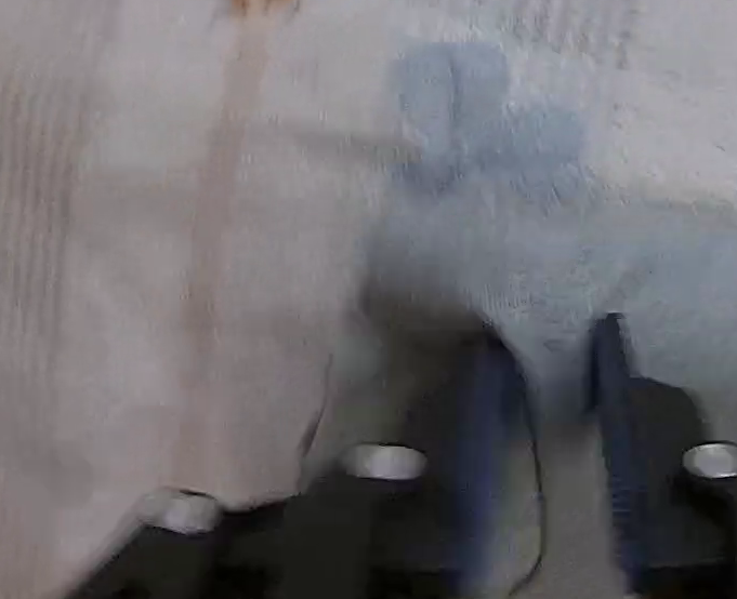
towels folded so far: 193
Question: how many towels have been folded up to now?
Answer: 193 towels

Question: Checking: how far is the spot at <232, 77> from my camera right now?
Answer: 25.2 centimeters

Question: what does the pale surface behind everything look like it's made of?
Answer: some kind of fabric

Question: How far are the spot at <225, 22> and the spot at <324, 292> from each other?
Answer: 11.6 centimeters

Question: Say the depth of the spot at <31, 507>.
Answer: 26.8 centimeters

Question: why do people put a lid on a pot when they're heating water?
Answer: it keeps the heat in so the water boils faster.

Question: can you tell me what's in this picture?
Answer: it's a blurry close-up of a dark gripper with two blue-lined fingers over pale fabric that has pinkish and light blue areas.

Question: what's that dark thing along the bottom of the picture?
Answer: a robot gripper

